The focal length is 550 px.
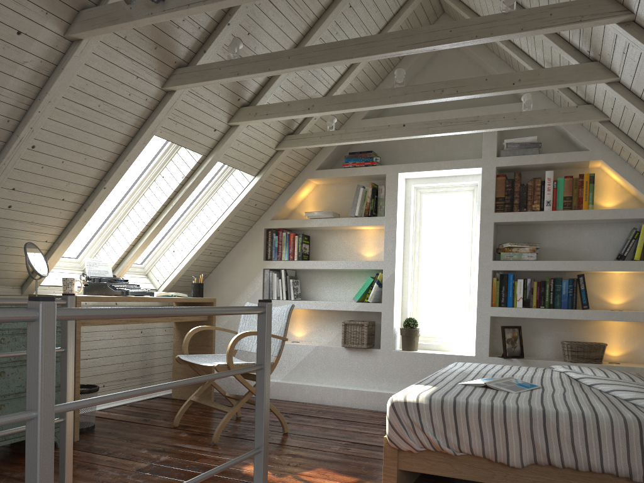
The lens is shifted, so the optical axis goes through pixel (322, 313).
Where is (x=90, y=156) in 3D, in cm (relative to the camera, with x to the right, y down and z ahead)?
(-120, -81, 287)

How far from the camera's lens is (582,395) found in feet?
7.28

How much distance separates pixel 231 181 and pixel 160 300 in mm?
1087

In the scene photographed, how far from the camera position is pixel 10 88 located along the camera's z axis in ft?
7.54

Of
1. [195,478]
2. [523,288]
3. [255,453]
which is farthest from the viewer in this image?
[523,288]

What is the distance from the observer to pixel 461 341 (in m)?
4.23

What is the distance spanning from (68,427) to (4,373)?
882 millimetres

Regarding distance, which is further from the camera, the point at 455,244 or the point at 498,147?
the point at 455,244

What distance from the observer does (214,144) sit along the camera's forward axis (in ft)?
11.3

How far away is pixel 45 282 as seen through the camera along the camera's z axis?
3.49 meters

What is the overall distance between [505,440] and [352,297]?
2554 mm

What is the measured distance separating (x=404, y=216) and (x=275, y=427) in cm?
192

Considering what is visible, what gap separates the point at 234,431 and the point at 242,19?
227cm

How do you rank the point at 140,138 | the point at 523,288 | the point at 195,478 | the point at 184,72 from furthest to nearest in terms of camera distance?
the point at 523,288, the point at 140,138, the point at 184,72, the point at 195,478

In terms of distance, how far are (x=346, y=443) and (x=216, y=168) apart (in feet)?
7.36

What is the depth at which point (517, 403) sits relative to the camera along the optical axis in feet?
6.94

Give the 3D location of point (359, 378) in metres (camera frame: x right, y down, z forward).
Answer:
(0.29, 0.50, 4.25)

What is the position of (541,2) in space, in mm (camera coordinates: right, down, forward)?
(999, -1411, 2514)

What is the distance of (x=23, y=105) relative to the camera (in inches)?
94.4

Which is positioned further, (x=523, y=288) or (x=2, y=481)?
(x=523, y=288)

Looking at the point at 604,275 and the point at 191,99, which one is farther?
the point at 604,275

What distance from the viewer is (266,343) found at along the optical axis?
5.38 feet

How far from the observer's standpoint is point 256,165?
155 inches
